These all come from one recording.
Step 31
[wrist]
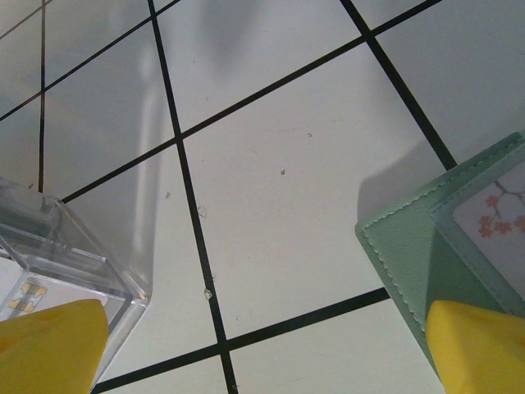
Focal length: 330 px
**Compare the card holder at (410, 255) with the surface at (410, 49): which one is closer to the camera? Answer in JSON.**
{"answer": "card holder at (410, 255)"}

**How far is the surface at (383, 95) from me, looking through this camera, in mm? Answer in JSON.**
{"answer_mm": 128}

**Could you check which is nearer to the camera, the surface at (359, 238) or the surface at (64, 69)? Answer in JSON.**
{"answer": "surface at (359, 238)"}

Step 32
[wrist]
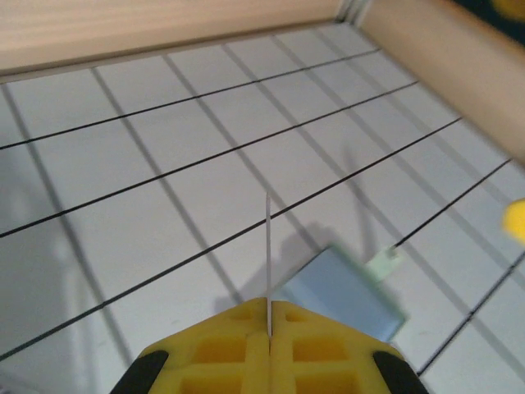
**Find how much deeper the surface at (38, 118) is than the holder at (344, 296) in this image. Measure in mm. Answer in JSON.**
{"answer_mm": 50}

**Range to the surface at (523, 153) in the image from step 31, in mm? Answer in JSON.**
{"answer_mm": 100}

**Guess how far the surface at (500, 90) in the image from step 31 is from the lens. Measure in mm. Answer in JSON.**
{"answer_mm": 112}

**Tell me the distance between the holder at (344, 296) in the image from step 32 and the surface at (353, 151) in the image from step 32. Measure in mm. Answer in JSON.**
{"answer_mm": 212}

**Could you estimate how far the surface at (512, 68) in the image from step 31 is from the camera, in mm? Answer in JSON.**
{"answer_mm": 112}

